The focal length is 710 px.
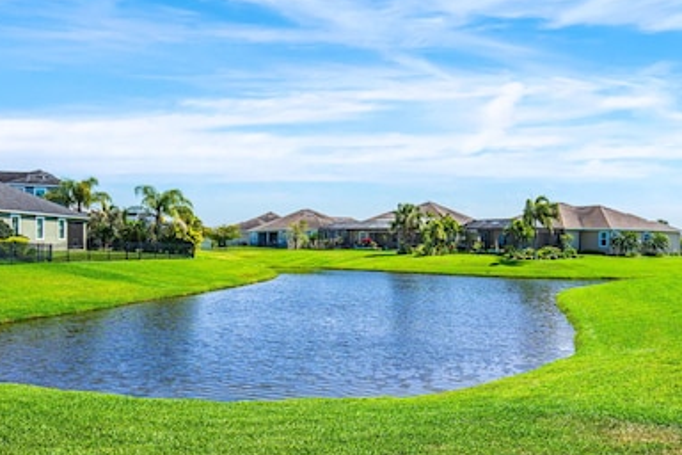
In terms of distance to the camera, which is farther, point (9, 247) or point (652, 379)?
point (9, 247)

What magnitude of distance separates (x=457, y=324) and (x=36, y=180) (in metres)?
59.9

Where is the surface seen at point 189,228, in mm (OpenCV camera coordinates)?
(-14263, 152, 66586)

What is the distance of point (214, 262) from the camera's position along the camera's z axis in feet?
182

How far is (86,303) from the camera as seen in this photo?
98.3 ft

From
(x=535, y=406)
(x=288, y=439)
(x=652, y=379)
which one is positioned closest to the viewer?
(x=288, y=439)

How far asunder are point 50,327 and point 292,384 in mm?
12317

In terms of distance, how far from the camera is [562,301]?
33.3 metres

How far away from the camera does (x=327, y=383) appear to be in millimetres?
15330

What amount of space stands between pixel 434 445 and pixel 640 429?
8.60ft

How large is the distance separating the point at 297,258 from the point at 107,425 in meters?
68.7

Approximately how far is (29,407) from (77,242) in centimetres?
5249

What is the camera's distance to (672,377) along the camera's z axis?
12.4 m

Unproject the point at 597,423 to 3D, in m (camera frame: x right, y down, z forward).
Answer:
(3.20, 2.45, 8.71)

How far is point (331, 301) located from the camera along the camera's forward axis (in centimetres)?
3417

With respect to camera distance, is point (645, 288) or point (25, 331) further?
point (645, 288)

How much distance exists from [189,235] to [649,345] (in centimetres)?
5084

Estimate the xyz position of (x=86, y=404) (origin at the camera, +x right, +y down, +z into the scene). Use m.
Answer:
(-3.88, 2.70, 10.68)

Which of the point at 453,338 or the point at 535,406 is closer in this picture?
the point at 535,406

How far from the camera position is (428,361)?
1815 centimetres

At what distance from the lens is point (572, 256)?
71.6 m

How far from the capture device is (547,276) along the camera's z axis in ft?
175

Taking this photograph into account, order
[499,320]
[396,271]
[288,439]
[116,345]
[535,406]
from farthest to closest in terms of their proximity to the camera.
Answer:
[396,271]
[499,320]
[116,345]
[535,406]
[288,439]
